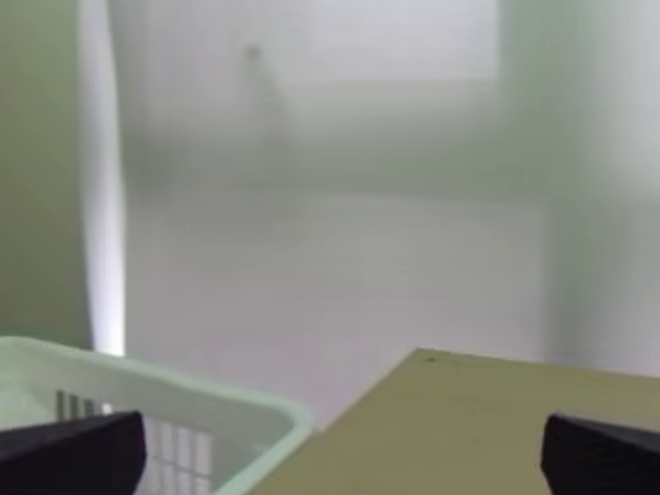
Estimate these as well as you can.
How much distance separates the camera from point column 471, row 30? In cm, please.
It's 58.4 cm away.
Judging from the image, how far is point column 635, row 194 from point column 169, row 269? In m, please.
The distance is about 0.509 m.
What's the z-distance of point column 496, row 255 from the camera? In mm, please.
It's roughly 611 mm from the lens.
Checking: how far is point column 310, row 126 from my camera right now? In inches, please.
I'd estimate 26.1 in.
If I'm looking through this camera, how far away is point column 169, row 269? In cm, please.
Its depth is about 76.9 cm.
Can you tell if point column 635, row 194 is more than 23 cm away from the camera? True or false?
true
